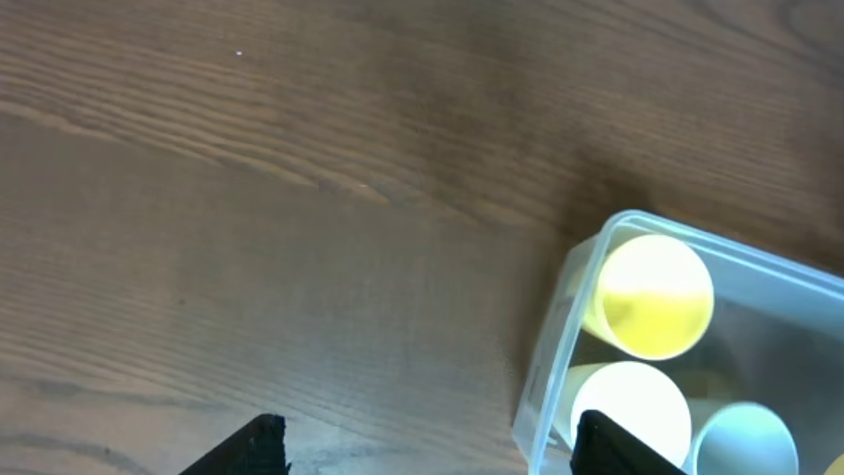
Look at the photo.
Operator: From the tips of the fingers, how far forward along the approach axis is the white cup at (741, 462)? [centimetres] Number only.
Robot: 16.8
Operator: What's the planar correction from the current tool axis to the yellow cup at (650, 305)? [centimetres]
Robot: 15.6 to the right, 10.0 down
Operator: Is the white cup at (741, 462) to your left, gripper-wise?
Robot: no
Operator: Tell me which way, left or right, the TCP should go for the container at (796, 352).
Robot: right
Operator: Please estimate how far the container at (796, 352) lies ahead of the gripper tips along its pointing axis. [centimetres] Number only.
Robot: 25.6
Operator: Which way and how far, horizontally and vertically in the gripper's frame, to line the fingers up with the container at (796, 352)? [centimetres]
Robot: 30.8 to the right, 16.9 down
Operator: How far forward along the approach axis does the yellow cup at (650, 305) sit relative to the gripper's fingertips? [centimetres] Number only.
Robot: 21.5
